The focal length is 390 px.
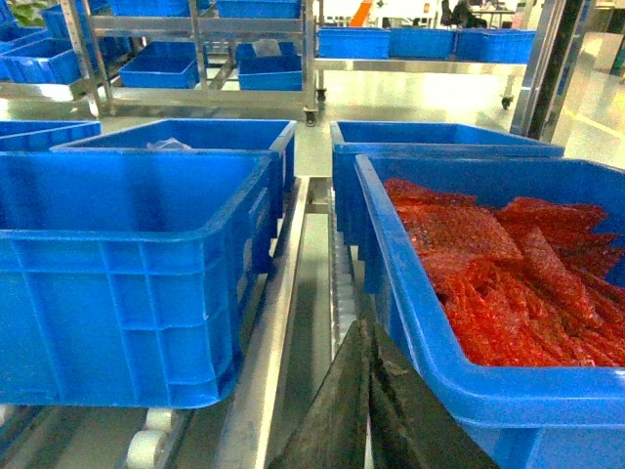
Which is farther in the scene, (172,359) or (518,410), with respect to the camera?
(172,359)

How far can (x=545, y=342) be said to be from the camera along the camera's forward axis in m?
0.309

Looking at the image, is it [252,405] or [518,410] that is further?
[252,405]

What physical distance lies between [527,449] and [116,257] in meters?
0.268

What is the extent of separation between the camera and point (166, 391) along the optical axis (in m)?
0.323

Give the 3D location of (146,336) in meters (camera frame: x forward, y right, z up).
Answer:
(0.307, -0.136, -0.074)

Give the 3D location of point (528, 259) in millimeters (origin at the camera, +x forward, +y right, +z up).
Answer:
(451, 242, -20)

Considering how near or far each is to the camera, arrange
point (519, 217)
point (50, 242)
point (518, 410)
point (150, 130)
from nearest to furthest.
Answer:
point (518, 410), point (50, 242), point (519, 217), point (150, 130)

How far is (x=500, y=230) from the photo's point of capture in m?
0.482

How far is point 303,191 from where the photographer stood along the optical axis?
0.936 m

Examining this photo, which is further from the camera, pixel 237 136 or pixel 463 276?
pixel 237 136

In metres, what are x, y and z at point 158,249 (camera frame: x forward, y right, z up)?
(0.275, -0.113, -0.005)

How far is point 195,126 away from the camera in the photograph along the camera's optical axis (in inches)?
39.32

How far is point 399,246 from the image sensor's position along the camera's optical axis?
265 millimetres

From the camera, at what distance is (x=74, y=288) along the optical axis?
11.40 inches

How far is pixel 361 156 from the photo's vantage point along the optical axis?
1.863 ft

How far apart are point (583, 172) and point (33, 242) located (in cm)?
68.5

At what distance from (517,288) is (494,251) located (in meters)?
0.086

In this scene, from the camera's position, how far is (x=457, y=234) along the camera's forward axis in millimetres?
481

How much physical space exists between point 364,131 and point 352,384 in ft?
3.245

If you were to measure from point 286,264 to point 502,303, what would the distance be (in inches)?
13.50

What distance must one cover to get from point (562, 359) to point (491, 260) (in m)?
0.146

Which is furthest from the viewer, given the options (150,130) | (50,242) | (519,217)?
(150,130)
